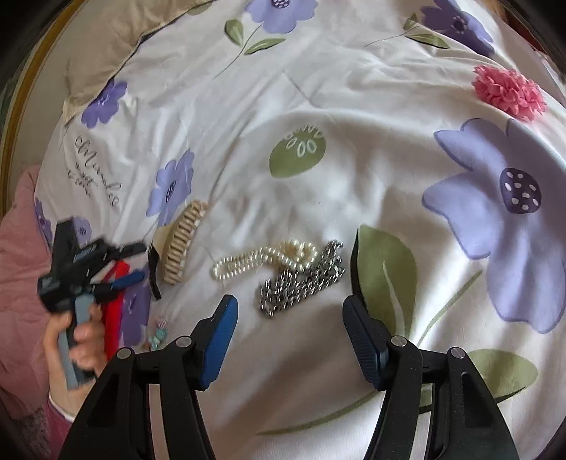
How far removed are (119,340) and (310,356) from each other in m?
0.367

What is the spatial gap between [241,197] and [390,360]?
0.219 meters

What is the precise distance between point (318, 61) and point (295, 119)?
204 mm

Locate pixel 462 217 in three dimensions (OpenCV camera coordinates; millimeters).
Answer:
(110, -16, 104)

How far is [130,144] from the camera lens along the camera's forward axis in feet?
1.324

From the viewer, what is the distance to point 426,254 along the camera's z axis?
0.352ft

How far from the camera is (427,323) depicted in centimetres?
8.7

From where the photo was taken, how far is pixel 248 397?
11.4 centimetres

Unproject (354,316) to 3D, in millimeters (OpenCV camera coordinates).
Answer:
(31, 34, 94)

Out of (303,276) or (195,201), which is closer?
(303,276)

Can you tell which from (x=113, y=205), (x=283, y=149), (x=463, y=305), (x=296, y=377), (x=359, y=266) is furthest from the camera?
(x=113, y=205)

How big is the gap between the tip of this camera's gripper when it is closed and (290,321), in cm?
1.7

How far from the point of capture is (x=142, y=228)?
0.392m

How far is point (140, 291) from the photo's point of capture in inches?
11.97

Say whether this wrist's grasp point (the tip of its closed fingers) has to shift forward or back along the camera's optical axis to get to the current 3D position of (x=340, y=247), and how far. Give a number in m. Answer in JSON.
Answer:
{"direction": "forward", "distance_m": 0.022}

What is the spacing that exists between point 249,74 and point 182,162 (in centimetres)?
23.3

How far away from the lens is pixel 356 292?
125 millimetres

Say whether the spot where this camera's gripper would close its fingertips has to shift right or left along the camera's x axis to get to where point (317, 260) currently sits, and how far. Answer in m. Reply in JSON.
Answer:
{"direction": "right", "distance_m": 0.020}

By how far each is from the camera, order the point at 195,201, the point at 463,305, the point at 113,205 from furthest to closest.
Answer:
the point at 113,205 > the point at 195,201 > the point at 463,305

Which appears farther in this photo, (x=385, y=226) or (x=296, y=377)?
(x=385, y=226)

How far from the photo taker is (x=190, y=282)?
0.732ft

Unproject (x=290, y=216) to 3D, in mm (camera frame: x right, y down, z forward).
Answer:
(3, -23, 187)

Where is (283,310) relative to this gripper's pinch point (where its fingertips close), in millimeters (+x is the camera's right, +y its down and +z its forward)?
(-4, 11, 19)

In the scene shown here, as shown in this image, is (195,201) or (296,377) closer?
(296,377)

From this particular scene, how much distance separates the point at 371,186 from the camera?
0.528 feet

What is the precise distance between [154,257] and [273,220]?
193 millimetres

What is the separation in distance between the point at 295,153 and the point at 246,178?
7.1 centimetres
